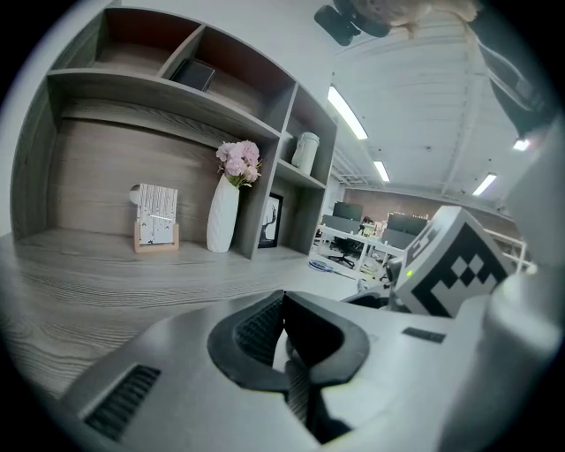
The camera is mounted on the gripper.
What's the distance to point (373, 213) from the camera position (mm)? Around 4044 millimetres
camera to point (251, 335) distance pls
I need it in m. Around 0.061 metres
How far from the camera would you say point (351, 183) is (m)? Around 4.375 metres
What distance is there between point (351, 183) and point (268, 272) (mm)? Around 5118 millimetres
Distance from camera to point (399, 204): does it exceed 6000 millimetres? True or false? False
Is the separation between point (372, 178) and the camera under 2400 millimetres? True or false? False
